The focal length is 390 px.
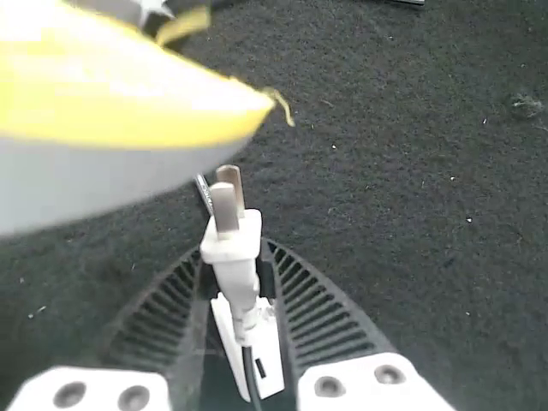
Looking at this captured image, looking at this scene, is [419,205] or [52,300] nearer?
[52,300]

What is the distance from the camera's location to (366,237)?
17.8cm

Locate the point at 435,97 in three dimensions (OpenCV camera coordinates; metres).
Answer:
(0.091, -0.056, 0.213)

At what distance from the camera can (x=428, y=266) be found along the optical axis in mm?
177

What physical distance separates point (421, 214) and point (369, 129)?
0.163 feet

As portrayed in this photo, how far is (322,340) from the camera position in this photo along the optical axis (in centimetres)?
8.6

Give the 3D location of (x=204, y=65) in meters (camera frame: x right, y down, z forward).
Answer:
(-0.033, -0.069, 0.198)

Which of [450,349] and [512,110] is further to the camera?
[512,110]

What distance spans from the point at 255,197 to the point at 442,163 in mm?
98

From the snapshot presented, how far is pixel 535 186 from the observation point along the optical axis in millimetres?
201

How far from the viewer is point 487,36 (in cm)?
23.7

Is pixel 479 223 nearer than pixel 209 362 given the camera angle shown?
No

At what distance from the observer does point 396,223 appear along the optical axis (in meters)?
0.183

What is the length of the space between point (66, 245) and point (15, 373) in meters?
0.049

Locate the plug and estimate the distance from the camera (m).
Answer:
(232, 234), 0.111 m

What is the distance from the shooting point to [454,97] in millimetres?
215

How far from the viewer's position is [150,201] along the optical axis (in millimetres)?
171

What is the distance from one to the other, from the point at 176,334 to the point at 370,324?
4.5 cm
